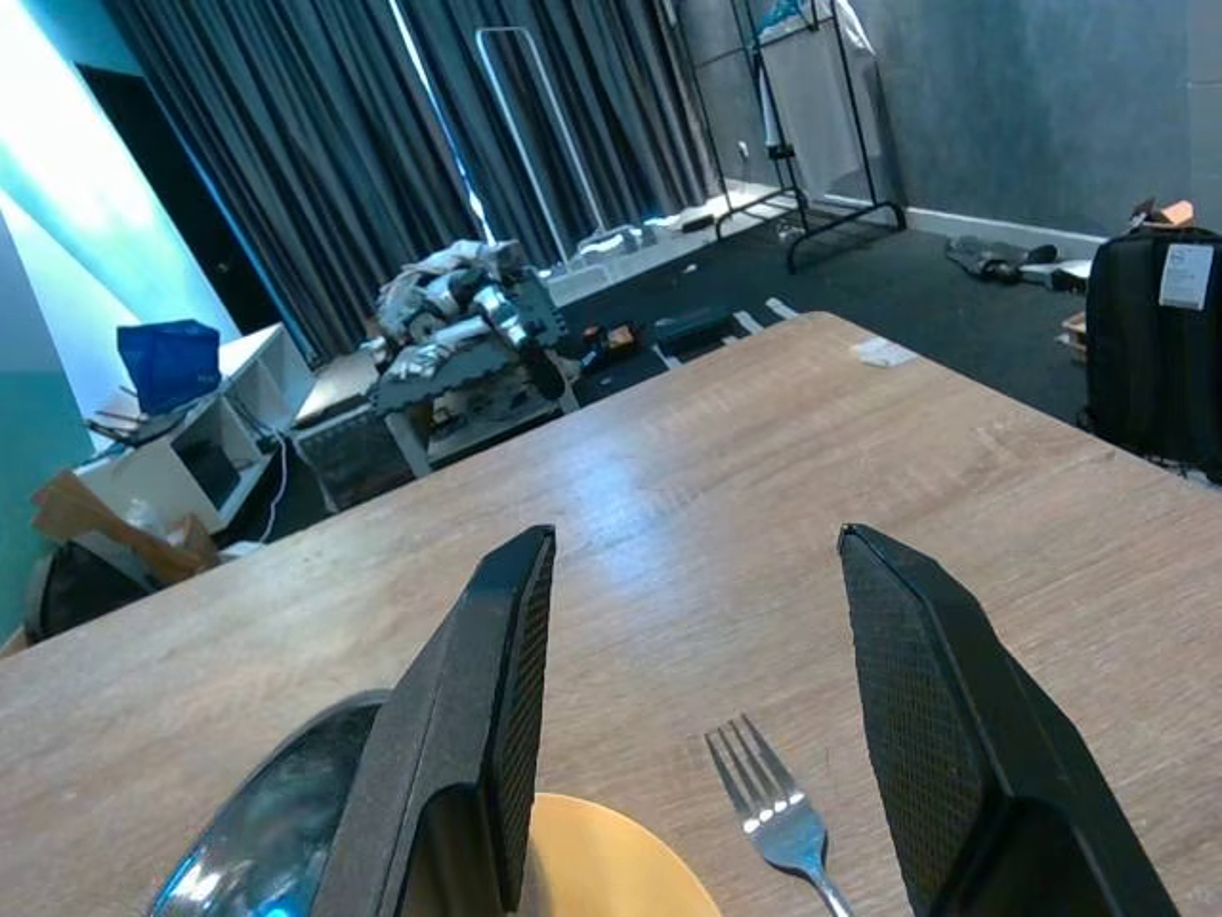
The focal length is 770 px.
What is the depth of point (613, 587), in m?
0.41
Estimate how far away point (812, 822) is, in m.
0.25
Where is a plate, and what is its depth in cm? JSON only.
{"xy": [596, 864], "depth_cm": 25.1}
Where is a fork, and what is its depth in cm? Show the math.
Position in the image: (787, 831)
Opposite edges: (753, 843), (809, 802)
Size in the image = sqrt((809 - 753)^2 + (843 - 802)^2) = 69 px
Actual size: about 2.3 cm
Depth = focal length * actual size / size in the image = 770 * 2.3 / 69 = 25.7 cm
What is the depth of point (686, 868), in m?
0.24
